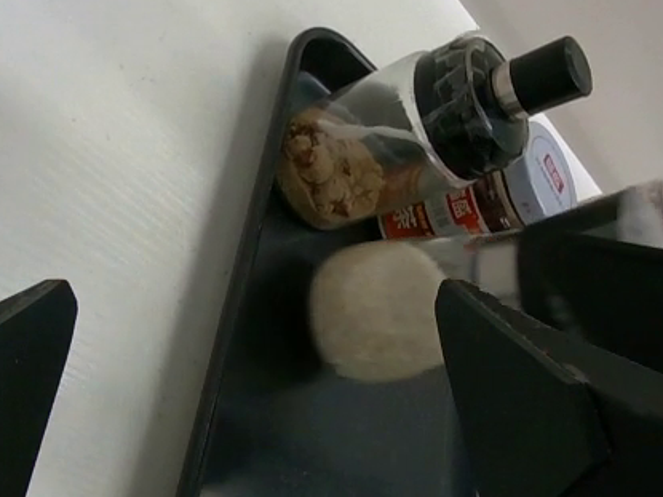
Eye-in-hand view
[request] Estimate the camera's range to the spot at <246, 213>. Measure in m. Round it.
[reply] ~0.26 m
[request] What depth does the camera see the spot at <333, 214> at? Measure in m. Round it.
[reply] ~0.31 m
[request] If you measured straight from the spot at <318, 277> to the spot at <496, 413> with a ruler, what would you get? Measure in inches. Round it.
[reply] ~7 in
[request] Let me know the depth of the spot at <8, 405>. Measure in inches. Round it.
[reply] ~4 in
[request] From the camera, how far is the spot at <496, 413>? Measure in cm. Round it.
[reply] ~11 cm
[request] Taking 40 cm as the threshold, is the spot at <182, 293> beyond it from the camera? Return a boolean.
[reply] false
